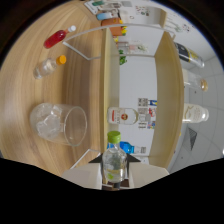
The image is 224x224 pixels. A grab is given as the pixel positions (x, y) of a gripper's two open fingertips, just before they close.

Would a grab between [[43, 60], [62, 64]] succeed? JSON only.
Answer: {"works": true}

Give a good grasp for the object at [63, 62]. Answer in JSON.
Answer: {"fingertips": [[51, 55], [55, 72]]}

